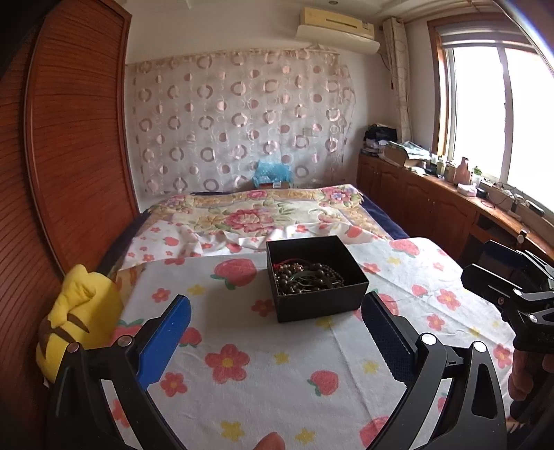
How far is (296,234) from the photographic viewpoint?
101.8 centimetres

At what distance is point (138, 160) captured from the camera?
176.3 cm

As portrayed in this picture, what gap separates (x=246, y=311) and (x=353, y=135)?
228.4 cm

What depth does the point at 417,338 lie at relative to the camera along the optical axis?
0.204ft

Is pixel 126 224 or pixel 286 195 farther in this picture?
pixel 286 195

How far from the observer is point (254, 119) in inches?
72.29

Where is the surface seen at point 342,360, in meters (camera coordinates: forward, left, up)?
(0.224, -0.082, -0.156)

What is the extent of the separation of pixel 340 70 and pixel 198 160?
1.75m

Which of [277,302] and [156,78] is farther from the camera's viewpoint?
[156,78]

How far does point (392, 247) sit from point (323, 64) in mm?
2112

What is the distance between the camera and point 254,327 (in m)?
0.27

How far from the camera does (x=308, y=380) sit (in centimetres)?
20.5

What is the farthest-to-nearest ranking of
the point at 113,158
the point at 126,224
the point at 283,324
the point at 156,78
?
the point at 156,78, the point at 126,224, the point at 113,158, the point at 283,324

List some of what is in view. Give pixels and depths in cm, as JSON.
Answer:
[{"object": "strawberry-print cloth", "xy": [263, 381], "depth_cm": 20.4}, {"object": "black box", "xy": [320, 305], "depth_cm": 27.0}]

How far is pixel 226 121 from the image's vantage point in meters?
1.79

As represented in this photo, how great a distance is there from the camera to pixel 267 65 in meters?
1.56

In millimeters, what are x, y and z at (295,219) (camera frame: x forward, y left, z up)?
(1181, -104, 91)

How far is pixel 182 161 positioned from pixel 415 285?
7.009 ft
